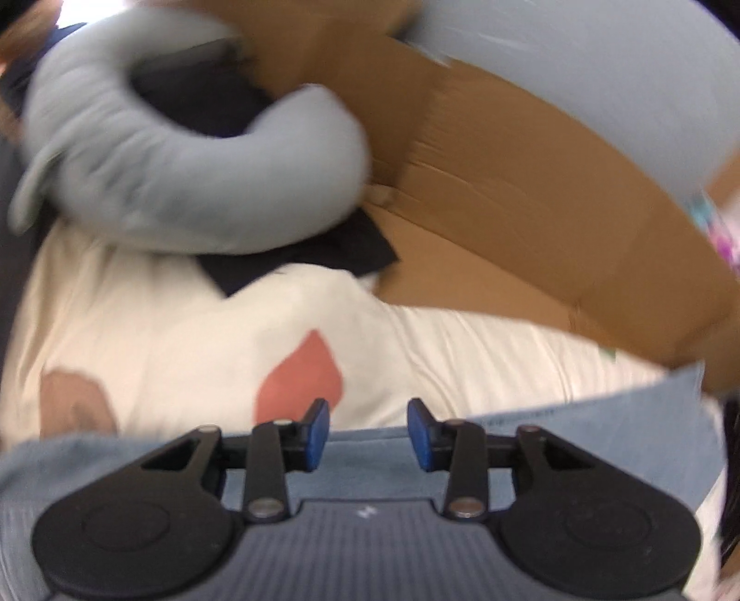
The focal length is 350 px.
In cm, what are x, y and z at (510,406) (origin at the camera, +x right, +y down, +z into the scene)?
(13.6, 7.8, 30.6)

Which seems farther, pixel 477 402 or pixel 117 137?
pixel 477 402

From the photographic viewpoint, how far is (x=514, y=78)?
30.7 centimetres

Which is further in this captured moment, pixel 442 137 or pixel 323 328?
pixel 442 137

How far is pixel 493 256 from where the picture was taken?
46.3 cm

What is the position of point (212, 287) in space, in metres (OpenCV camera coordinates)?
(-0.106, -0.025, 0.215)

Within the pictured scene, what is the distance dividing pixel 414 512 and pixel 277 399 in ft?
0.548

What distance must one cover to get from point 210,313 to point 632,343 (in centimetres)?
62.0

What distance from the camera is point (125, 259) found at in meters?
0.203

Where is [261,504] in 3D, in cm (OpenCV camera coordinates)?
(-2.2, 3.7, 6.1)

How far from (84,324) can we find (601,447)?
49.9 cm

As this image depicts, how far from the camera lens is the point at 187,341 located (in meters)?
0.199

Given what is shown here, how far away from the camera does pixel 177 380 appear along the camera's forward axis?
0.190m

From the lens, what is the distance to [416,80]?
0.305 m

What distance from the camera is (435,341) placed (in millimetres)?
321

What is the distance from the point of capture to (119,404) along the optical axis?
171 millimetres

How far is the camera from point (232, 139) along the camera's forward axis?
0.207 m

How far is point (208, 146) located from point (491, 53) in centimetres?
32.9

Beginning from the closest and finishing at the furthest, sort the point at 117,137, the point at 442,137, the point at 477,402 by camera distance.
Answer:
the point at 117,137
the point at 477,402
the point at 442,137

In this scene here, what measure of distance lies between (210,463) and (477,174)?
0.419m

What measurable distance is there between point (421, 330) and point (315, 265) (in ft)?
0.399

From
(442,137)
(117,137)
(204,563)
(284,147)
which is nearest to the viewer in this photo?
(204,563)
